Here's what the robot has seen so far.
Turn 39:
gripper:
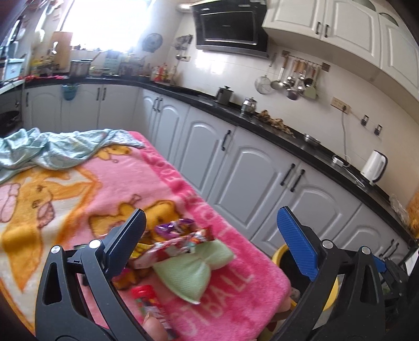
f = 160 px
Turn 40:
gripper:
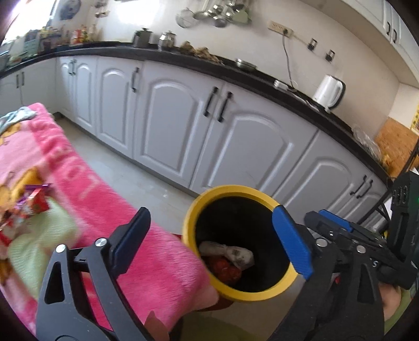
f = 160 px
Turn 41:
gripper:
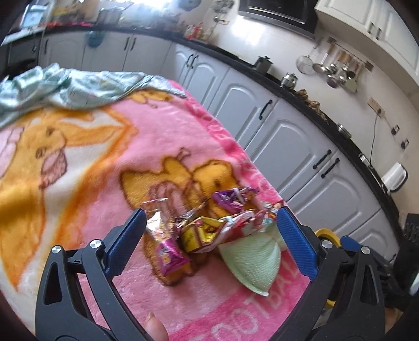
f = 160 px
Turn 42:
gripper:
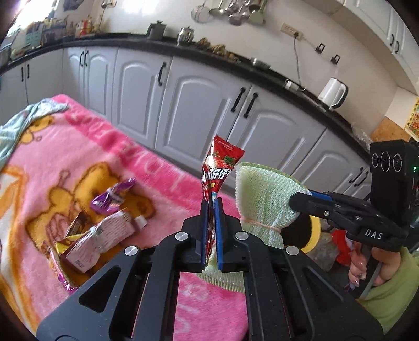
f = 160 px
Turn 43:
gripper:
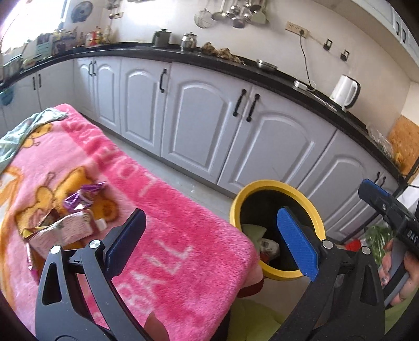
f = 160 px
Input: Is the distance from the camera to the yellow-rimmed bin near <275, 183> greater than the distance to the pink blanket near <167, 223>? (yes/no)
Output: Yes
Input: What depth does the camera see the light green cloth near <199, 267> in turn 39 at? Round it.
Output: 22 centimeters
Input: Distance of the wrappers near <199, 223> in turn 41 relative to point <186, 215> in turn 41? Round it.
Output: 5 centimeters
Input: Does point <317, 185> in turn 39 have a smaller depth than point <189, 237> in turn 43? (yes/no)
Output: No
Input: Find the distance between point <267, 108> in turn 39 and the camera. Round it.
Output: 125 centimeters
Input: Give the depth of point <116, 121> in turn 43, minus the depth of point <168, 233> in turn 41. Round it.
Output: 86 centimeters
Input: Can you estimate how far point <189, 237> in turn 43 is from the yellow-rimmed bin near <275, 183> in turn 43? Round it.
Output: 30 centimeters
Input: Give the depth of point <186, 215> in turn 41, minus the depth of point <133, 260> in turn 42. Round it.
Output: 14 centimeters
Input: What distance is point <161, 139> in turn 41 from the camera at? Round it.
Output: 29 centimeters
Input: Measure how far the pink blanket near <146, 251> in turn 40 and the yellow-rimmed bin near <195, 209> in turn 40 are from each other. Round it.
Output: 15 centimeters
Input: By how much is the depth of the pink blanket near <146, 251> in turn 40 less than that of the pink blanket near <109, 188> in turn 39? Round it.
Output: 16 centimeters
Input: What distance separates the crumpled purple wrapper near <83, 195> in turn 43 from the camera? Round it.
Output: 19 centimeters
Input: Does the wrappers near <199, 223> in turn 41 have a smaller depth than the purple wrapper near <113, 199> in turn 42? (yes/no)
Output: Yes
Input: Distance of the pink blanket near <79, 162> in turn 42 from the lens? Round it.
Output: 23 centimeters
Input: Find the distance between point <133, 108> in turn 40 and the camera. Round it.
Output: 72 centimeters
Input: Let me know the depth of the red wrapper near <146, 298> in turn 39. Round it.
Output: 14 centimeters
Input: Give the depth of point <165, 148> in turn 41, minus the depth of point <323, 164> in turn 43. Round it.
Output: -32 centimeters
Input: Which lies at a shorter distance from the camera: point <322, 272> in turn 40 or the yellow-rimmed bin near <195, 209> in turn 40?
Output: Point <322, 272> in turn 40
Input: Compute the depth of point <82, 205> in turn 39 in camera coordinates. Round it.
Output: 25 centimeters
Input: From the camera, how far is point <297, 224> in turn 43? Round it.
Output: 8 centimeters
